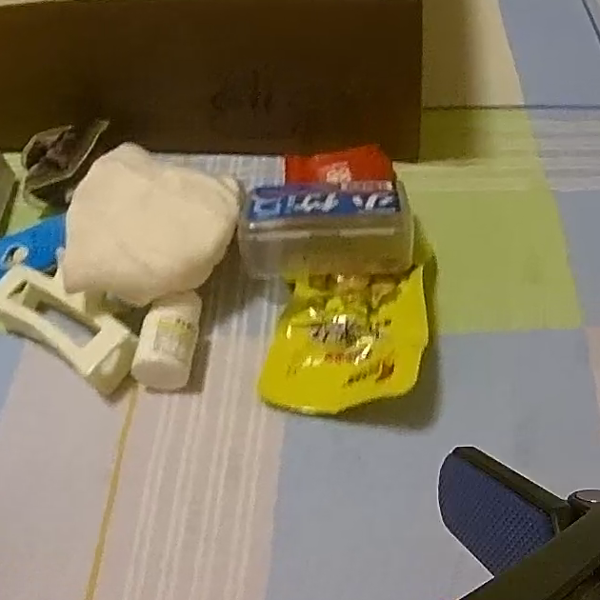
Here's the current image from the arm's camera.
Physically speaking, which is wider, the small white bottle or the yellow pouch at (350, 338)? the yellow pouch
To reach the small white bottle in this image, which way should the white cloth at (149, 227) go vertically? down
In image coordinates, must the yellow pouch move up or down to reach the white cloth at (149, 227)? up
